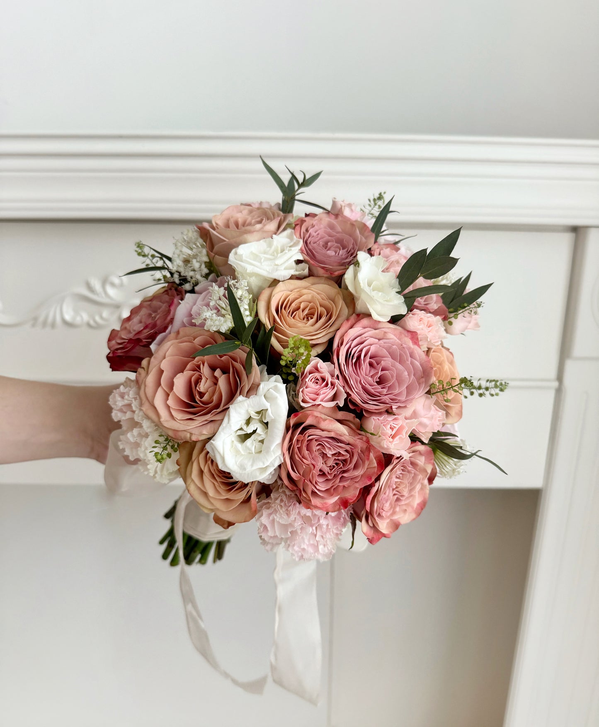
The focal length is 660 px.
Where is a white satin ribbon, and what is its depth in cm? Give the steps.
Pixel: (287, 582)
Edge pixels: (110, 438), (320, 684)
Size in pixels = sqrt((320 - 110)^2 + (684 - 438)^2) = 323 px
Real size ≈ 26.3 cm
Distance from the camera = focal length * real size / size in pixels = 660 * 26.3 / 323 = 53.7 cm
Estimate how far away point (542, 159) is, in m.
0.62
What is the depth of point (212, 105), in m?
0.67
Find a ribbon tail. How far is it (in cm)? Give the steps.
Pixel: (195, 610)
Edge pixels: (179, 499), (247, 691)
Size in pixels = sqrt((247 - 179)^2 + (691 - 499)^2) = 204 px
Real size ≈ 16.8 cm
Distance from the camera = focal length * real size / size in pixels = 660 * 16.8 / 204 = 54.4 cm
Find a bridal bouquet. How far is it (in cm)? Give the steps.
Pixel: (296, 373)
Edge pixels: (153, 477), (459, 233)
Size in pixels = sqrt((459 - 153)^2 + (477 - 233)^2) = 391 px
Real size ≈ 24.4 cm
Distance from the camera = focal length * real size / size in pixels = 660 * 24.4 / 391 = 41.2 cm
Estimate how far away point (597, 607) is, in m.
0.72
